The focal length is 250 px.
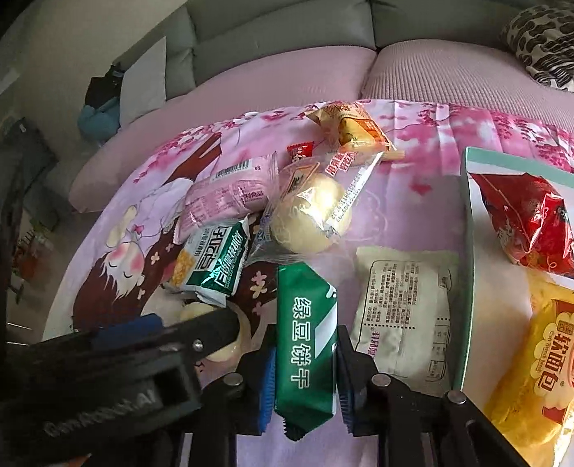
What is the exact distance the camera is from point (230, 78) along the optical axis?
2.274 feet

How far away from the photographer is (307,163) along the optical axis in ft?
0.554

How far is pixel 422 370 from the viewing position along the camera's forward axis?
91 mm

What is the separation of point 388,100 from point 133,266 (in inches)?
14.43

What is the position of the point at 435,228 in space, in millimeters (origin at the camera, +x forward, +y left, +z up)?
(149, -99, 6)

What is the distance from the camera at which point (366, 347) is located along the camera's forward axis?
10.0 centimetres

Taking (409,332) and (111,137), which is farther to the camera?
(111,137)

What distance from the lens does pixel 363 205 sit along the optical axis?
0.182 m

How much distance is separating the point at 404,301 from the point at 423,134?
0.613 feet

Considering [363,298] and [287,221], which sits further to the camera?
[287,221]

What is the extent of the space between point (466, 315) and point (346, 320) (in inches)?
2.66

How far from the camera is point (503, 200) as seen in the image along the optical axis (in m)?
0.097

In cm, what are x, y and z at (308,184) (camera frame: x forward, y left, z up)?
(15.2, -1.3, 3.0)

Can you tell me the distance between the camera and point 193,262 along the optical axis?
175mm

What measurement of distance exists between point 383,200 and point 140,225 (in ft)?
0.861

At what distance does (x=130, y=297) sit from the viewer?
213mm

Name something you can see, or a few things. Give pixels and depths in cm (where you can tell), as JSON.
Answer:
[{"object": "tray", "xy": [466, 263]}, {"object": "green biscuit packet", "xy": [305, 346], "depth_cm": 9.5}, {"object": "cartoon blanket", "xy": [402, 189], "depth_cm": 17.8}]

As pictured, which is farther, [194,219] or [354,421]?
[194,219]
